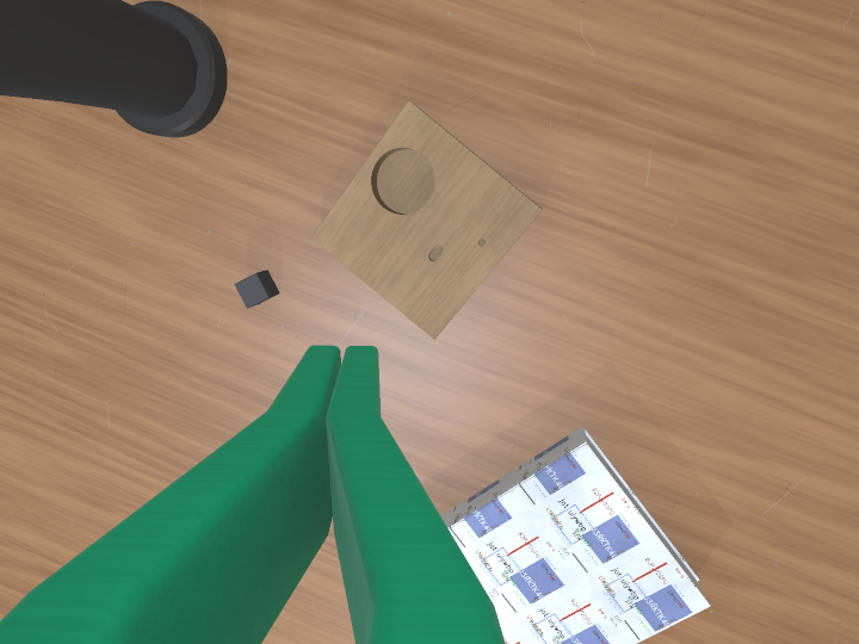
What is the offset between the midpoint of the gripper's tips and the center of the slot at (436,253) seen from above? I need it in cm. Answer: 4 cm
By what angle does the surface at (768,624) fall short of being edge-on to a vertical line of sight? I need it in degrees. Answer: 90°
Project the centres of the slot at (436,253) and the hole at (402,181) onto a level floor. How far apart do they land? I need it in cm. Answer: 5 cm
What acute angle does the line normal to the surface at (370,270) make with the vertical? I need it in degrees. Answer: 0°
